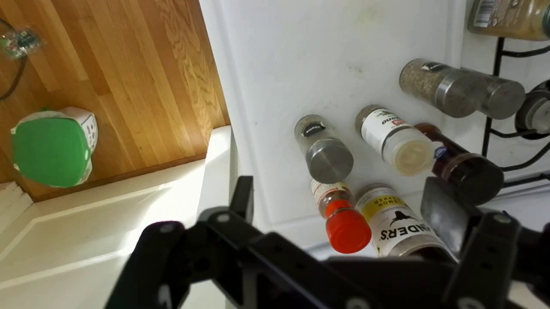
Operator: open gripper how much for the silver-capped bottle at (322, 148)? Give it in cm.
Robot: About 3.9 cm.
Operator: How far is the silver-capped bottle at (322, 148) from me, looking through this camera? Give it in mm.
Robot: It's roughly 304 mm from the lens.
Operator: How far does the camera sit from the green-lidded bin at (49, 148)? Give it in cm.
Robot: Estimated at 111.5 cm.
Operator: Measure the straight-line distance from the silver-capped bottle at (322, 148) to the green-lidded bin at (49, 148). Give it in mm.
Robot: Around 1175 mm, point to point.
